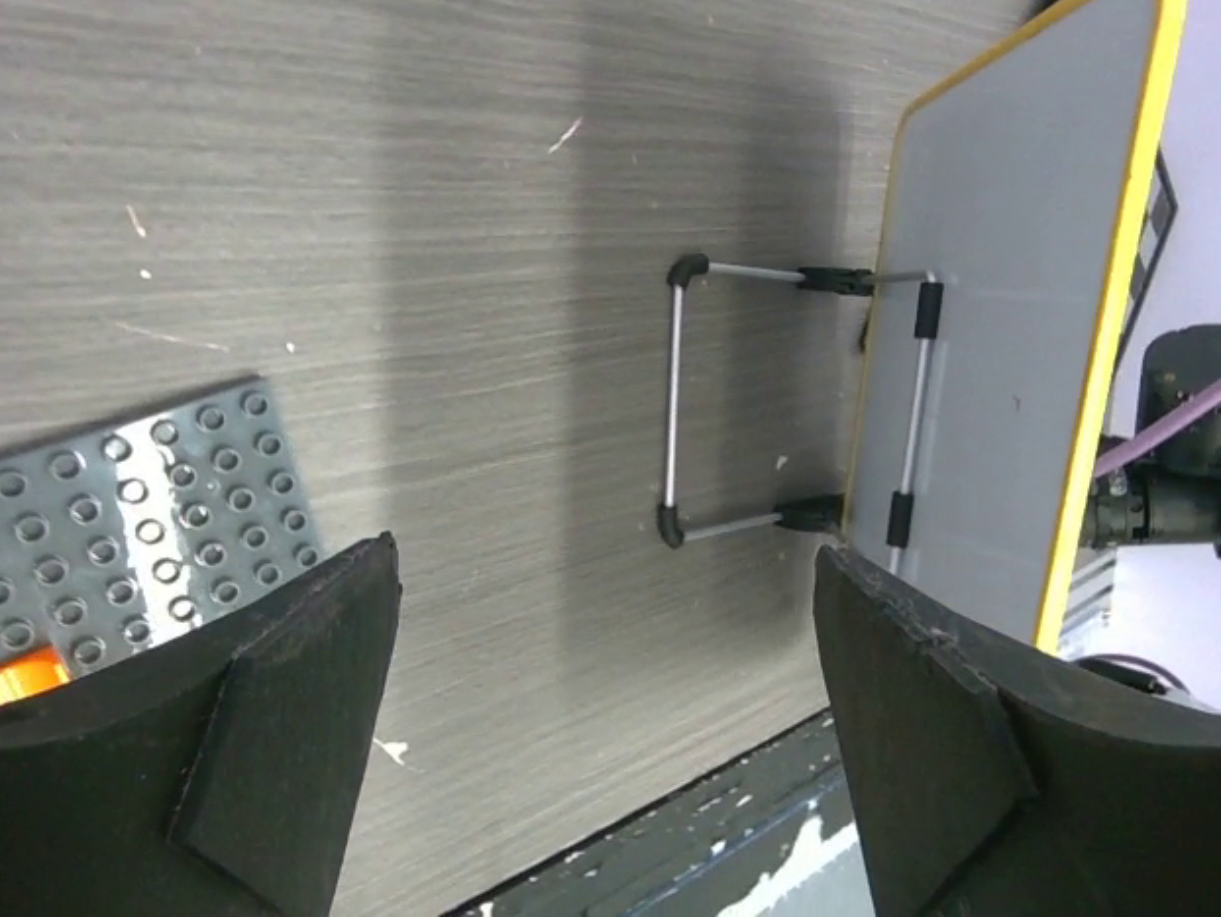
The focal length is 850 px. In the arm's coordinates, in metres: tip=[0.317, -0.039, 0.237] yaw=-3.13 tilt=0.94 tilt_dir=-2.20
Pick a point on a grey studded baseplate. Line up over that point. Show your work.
Grey studded baseplate: at (99, 542)
Going straight down, the gripper lands at: (236, 424)
Gap right in the image ≈ -0.048 m
Gap up in the image ≈ -0.037 m
Image right, in the arm's axes = (cos(yaw), sin(yaw)) = (cos(-3.13), sin(-3.13)) = (-1.000, -0.012)
Image up, in the arm's axes = (-sin(yaw), cos(yaw)) = (0.012, -1.000)
Move = gap right * image right + gap up * image up = -0.048 * (-1.000, -0.012) + (-0.037) * (0.012, -1.000) = (0.048, 0.038) m
Goal = tip + move = (0.317, -0.039) + (0.048, 0.038) = (0.365, -0.001) m
Length of the move = sqrt(0.048^2 + 0.038^2) = 0.061 m
Already lined up (within 0.02 m)? 0.061 >= 0.02, so no
